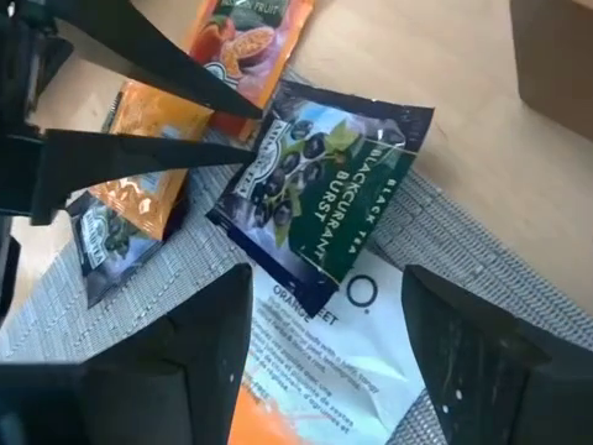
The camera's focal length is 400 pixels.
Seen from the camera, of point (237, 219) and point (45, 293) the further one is point (45, 293).
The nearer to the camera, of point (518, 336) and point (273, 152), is point (518, 336).
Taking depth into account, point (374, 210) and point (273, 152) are 5.0 cm apart.
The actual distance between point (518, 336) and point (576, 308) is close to 4.2 cm.
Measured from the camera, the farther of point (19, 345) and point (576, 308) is point (19, 345).
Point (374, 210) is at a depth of 12.6 cm.
